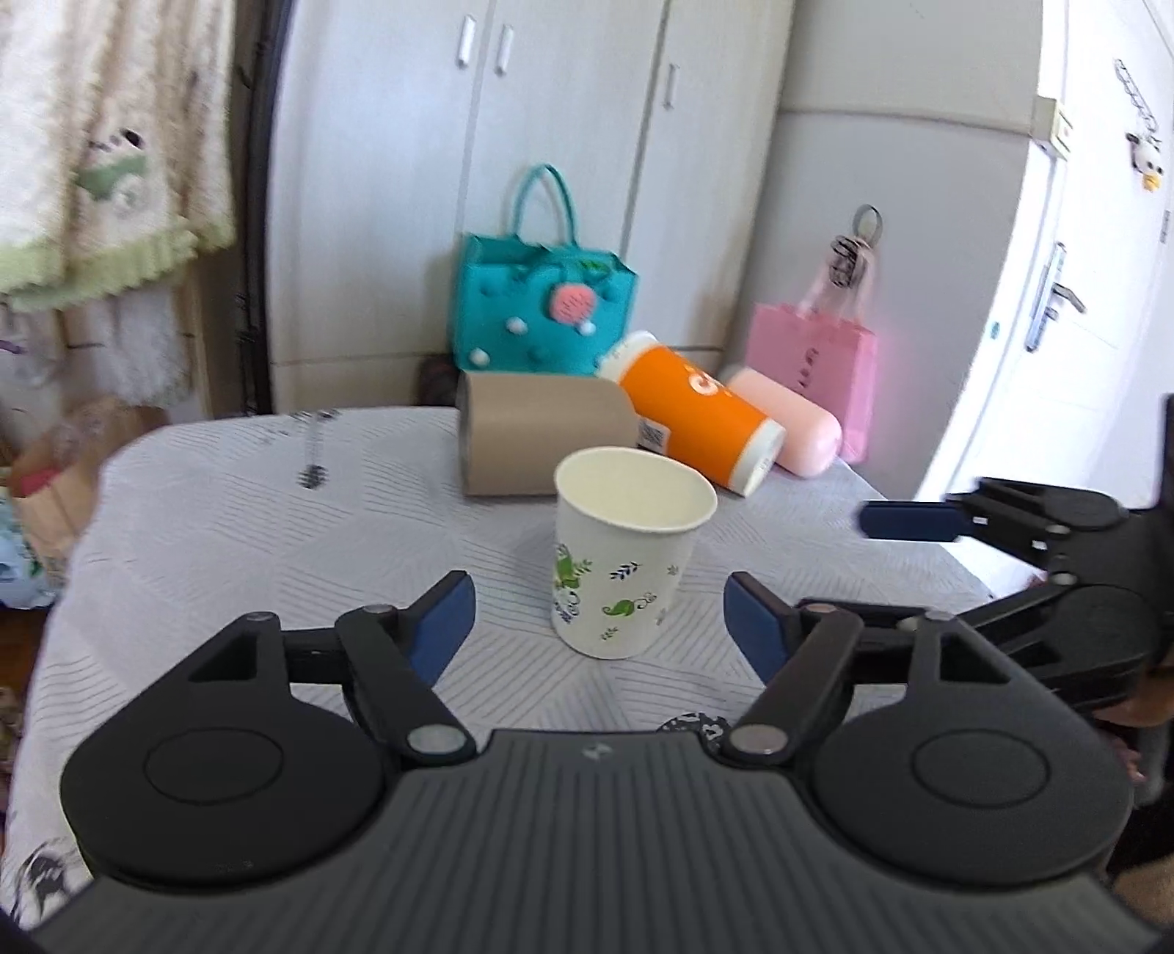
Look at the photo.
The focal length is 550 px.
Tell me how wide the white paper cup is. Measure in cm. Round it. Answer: 6 cm
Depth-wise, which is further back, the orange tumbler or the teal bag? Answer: The teal bag
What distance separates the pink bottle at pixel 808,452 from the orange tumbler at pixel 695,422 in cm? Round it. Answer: 11 cm
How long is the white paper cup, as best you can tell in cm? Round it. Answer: 10 cm
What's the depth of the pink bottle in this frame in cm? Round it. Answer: 41 cm
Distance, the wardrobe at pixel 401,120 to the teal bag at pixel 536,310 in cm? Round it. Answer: 41 cm
